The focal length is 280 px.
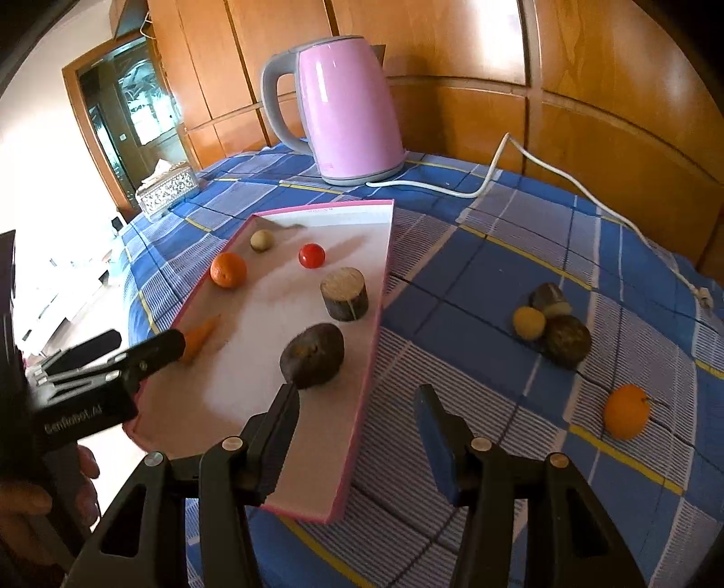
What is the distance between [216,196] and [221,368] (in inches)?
19.39

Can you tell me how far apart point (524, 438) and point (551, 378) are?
0.054 m

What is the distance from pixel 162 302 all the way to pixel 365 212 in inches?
10.74

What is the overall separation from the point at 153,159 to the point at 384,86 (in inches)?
169.48

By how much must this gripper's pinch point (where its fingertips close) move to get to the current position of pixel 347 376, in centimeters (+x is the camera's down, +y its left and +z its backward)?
(0.6, 0.7, -6.1)

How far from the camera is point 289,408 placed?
0.327ft

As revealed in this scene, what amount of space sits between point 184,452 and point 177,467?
0.453 feet

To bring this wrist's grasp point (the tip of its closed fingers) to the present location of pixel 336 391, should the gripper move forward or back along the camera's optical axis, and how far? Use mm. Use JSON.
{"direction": "forward", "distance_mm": 55}

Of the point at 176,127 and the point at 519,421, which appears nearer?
the point at 519,421

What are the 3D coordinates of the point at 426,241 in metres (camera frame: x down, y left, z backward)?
(-0.077, -0.073, -0.275)

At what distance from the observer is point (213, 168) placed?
76.2 cm

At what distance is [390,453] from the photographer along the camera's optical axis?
154 millimetres

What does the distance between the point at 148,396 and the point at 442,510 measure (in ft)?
0.787

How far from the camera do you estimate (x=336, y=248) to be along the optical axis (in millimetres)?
288

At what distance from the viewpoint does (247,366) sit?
210mm

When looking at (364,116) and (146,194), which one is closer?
(364,116)

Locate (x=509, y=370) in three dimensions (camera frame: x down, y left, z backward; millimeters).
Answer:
(40, -111, -178)

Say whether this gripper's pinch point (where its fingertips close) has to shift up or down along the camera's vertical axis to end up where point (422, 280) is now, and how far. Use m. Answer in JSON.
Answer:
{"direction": "up", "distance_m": 0.068}

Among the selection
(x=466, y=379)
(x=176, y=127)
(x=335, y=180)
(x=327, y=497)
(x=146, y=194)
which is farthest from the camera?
(x=176, y=127)

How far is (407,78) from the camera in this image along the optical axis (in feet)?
1.207

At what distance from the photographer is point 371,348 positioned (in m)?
0.168

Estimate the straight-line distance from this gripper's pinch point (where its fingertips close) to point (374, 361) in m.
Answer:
0.051

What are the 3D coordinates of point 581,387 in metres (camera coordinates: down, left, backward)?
(0.054, -0.171, -0.155)

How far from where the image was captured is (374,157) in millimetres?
361

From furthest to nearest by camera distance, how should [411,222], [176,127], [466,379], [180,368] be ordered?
[176,127]
[411,222]
[180,368]
[466,379]

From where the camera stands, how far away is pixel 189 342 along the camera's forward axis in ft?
0.708

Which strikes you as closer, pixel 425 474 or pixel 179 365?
pixel 425 474
